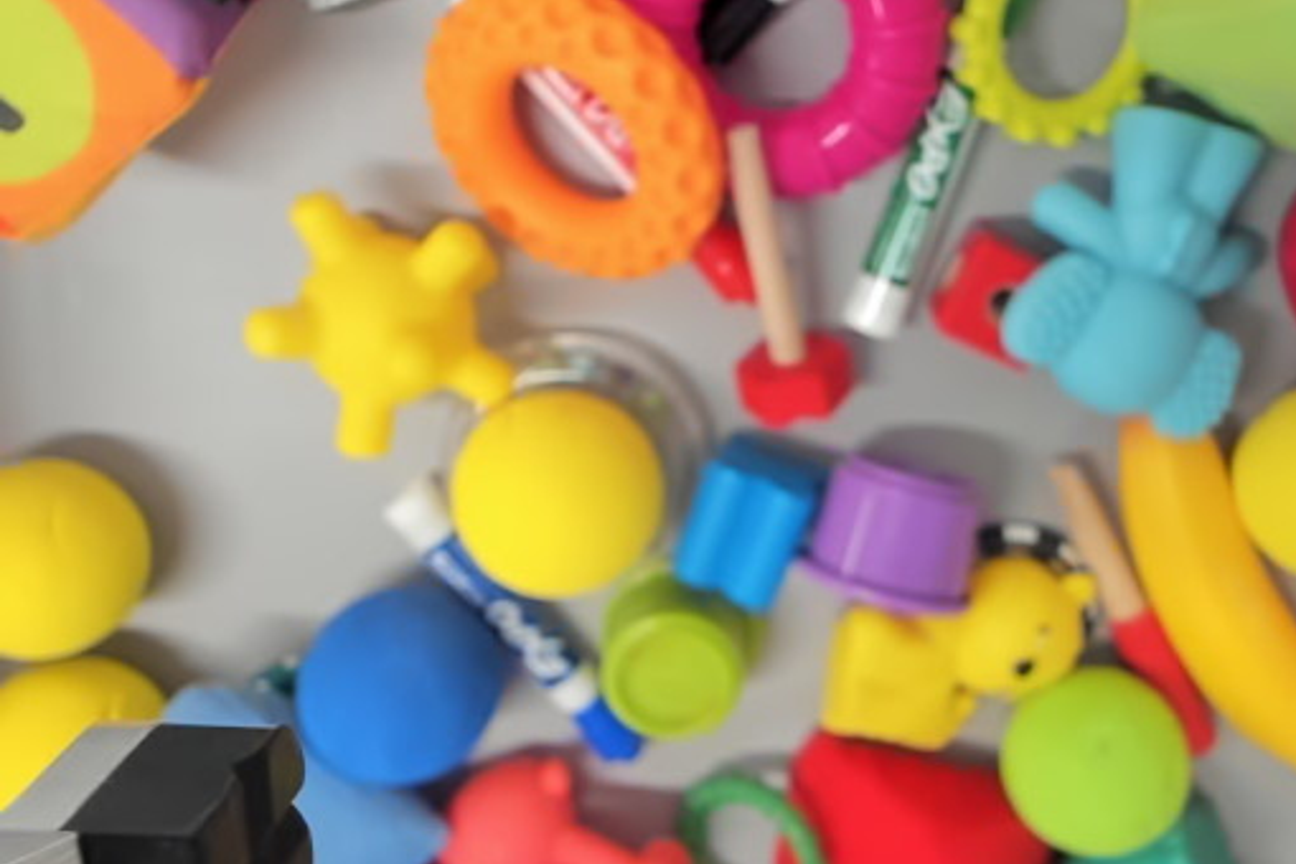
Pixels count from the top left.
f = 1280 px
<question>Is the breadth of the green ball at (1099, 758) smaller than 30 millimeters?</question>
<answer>no</answer>
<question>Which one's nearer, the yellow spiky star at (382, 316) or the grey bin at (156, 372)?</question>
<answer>the yellow spiky star</answer>
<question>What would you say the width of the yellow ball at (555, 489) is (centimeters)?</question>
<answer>6 centimeters</answer>
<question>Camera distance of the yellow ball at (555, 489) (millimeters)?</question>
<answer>365 millimeters</answer>
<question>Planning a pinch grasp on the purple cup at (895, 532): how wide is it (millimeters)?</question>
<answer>50 millimeters</answer>
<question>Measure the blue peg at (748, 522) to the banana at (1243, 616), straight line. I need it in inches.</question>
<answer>6 inches</answer>
